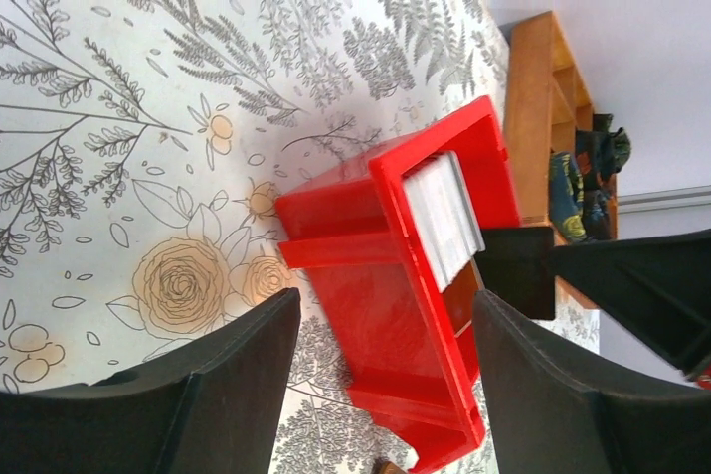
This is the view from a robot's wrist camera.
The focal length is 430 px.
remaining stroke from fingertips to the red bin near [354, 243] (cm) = 3.2
